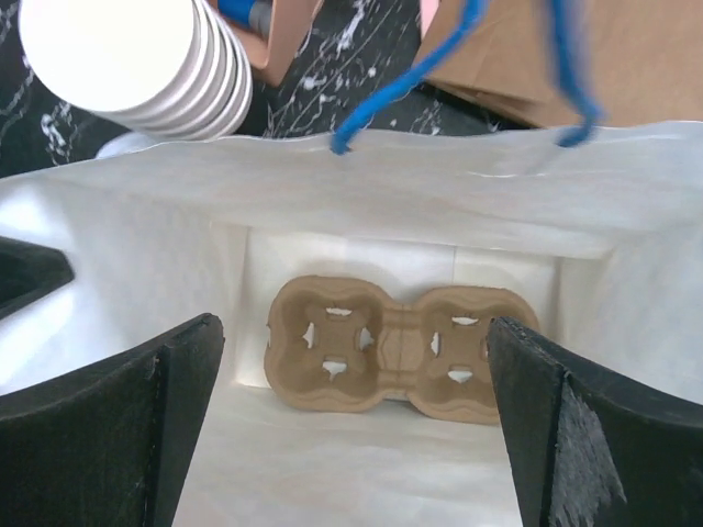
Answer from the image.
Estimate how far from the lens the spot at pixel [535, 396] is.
0.105 m

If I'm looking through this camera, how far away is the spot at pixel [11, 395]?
0.083 m

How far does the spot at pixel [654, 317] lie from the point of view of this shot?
0.235 m

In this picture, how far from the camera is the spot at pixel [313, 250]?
0.425 m

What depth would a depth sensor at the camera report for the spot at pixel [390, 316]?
0.370 m

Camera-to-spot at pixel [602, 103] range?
0.357 m

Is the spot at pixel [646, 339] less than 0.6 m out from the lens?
yep

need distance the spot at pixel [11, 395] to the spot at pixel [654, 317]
0.262 m

